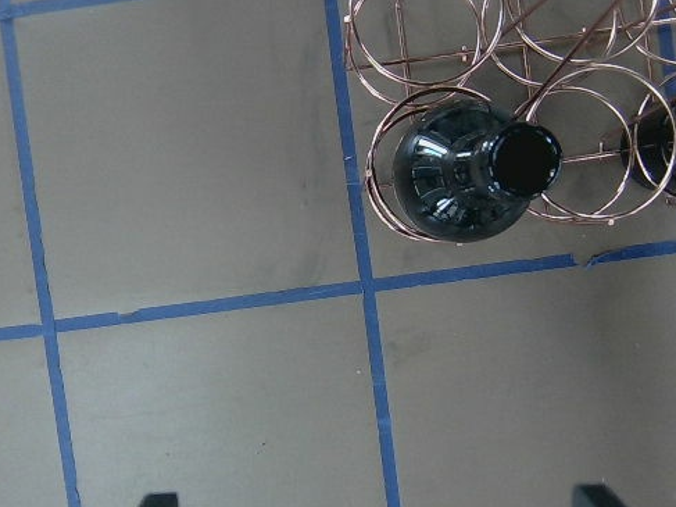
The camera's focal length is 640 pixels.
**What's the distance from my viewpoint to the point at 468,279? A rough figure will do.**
48 centimeters

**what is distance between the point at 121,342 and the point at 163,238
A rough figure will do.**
9 centimeters

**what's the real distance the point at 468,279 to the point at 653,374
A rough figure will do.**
15 centimeters

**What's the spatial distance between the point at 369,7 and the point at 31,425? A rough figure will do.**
41 centimeters

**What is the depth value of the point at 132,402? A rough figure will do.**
49 centimeters

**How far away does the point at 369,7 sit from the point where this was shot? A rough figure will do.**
47 centimeters

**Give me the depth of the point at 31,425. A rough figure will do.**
49 centimeters

